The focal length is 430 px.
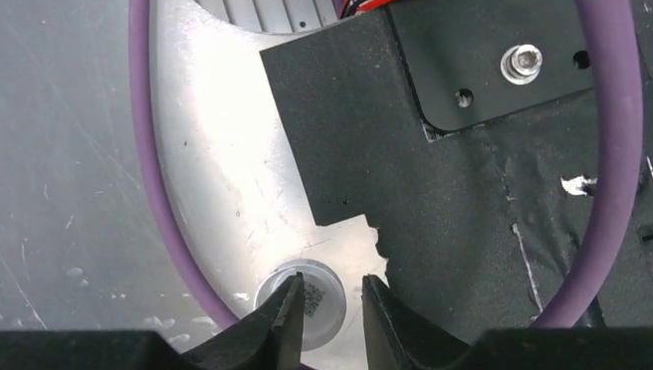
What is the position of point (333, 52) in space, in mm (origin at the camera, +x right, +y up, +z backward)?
(3, 47, -153)

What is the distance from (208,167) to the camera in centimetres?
16.3

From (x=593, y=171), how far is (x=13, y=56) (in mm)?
222

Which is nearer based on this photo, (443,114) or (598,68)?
(598,68)

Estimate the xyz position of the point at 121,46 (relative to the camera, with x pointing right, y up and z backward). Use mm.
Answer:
(-77, 52, -164)

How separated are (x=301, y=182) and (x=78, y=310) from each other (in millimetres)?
101

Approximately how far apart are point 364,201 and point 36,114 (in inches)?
5.19

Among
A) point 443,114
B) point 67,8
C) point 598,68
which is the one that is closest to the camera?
point 598,68

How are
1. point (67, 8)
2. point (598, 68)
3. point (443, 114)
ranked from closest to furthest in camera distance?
point (598, 68), point (443, 114), point (67, 8)

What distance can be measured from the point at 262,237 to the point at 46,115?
0.318ft

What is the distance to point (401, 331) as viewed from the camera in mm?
90

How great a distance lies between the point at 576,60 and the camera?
0.468 ft

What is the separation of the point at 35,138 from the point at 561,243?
0.661 feet

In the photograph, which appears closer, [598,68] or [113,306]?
[598,68]

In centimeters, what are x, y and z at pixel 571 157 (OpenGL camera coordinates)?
(8.6, 1.0, -14.8)

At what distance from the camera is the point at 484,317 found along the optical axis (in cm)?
15.1

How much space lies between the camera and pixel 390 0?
0.481ft

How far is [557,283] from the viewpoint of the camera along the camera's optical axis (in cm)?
15.0

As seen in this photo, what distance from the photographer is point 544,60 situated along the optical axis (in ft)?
0.47

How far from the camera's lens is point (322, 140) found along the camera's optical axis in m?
0.16

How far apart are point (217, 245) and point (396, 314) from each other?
8.5cm

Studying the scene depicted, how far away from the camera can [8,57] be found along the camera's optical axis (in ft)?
0.56

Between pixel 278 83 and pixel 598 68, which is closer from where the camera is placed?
pixel 598 68
